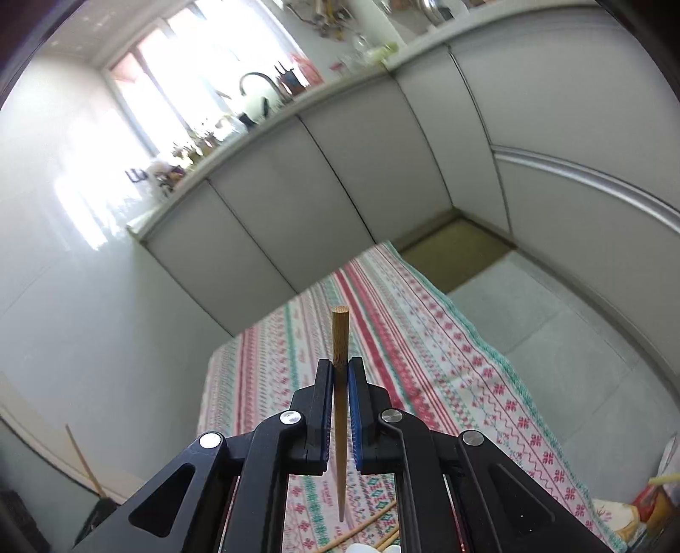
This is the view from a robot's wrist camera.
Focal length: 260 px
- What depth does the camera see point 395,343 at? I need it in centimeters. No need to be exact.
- About 42cm.
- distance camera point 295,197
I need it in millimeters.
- About 932mm.
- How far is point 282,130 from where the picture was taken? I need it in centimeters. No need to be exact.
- About 79cm.
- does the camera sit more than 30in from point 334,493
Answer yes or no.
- No.
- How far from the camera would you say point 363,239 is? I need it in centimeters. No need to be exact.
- About 109cm.
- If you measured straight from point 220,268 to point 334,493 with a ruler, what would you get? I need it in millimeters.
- About 972mm.
